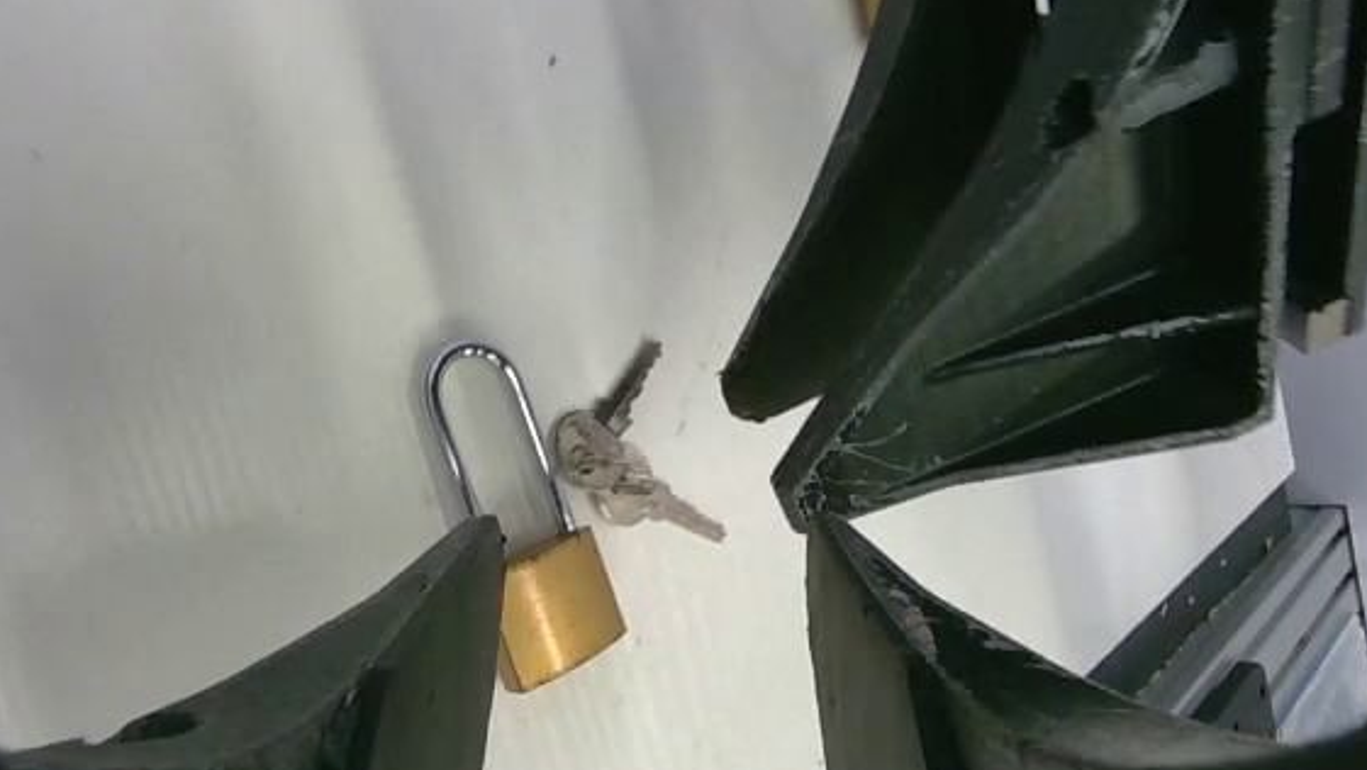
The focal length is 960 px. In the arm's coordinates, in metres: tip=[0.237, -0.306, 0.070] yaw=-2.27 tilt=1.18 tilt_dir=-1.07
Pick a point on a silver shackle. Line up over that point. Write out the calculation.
Silver shackle: pixel (454, 354)
Spot straight below the gripper: (448, 546)
Gap right in the image ≈ -0.002 m
Gap up in the image ≈ 0.039 m
Image right, in the arm's axes = (cos(yaw), sin(yaw)) = (cos(-2.27), sin(-2.27)) = (-0.644, -0.765)
Image up, in the arm's axes = (-sin(yaw), cos(yaw)) = (0.765, -0.644)
Move = gap right · image right + gap up · image up = -0.002 · (-0.644, -0.765) + 0.039 · (0.765, -0.644) = (0.031, -0.024) m
Target = tip + move = (0.237, -0.306) + (0.031, -0.024) = (0.268, -0.330) m
Distance to move = √(0.031² + (-0.024)²) = 0.039 m
Lined up before moving (within 0.02 m)? 0.039 ≥ 0.02, so no
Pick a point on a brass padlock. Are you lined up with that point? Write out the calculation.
Brass padlock: pixel (564, 622)
Spot straight below the gripper: (448, 546)
Gap right in the image ≈ 0.020 m
Gap up in the image ≈ -0.016 m
Image right, in the arm's axes = (cos(yaw), sin(yaw)) = (cos(-2.27), sin(-2.27)) = (-0.644, -0.765)
Image up, in the arm's axes = (-sin(yaw), cos(yaw)) = (0.765, -0.644)
Move = gap right · image right + gap up · image up = 0.020 · (-0.644, -0.765) + (-0.016) · (0.765, -0.644) = (-0.025, -0.005) m
Target = tip + move = (0.237, -0.306) + (-0.025, -0.005) = (0.212, -0.311) m
Distance to move = √((-0.025)² + (-0.005)²) = 0.025 m
Lined up (within 0.02 m)? 0.025 ≥ 0.02, so no
